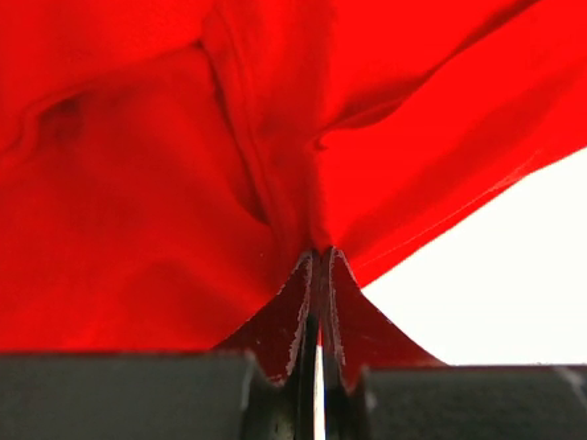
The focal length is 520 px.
Check whether the surface at column 509, row 297 lies at a greater depth than the surface at column 140, row 83.

yes

Tell me how far into the scene the surface at column 11, row 93 sits, measured from the camera. In inches, please.

4.7 inches

Give me the direct distance from the surface at column 509, row 297 to the surface at column 140, row 83. In inches, please.

7.2 inches

In this picture, how far from the camera is the surface at column 208, row 41 (inches)?

5.2 inches

What's the camera's distance to the surface at column 533, row 23 (inches)?

6.3 inches

Estimate the distance from the camera to the surface at column 374, row 12. In inches, please.

5.5 inches

Let me know the depth of the surface at column 372, row 189. In inches, please.

5.9 inches

How far is the surface at column 533, row 23 located from the surface at column 208, row 41 (inches)?

4.1 inches

